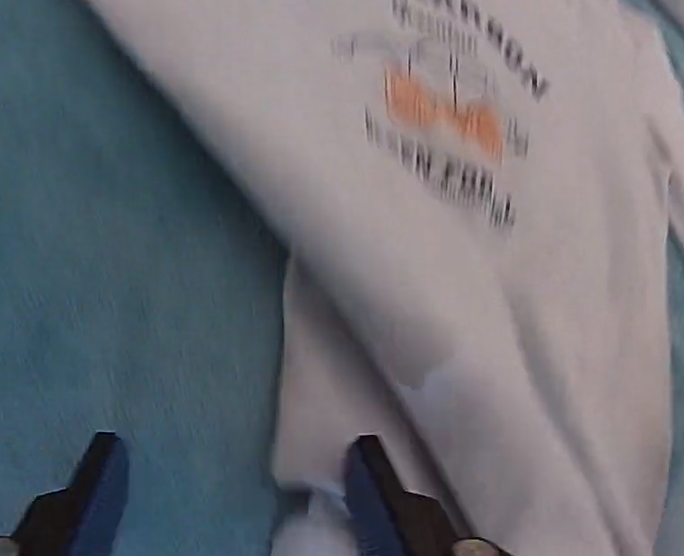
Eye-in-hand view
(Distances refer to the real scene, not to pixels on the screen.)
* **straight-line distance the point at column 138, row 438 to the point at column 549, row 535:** 134 mm
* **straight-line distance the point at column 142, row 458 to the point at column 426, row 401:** 79 mm
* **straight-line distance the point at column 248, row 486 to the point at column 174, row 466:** 21 mm
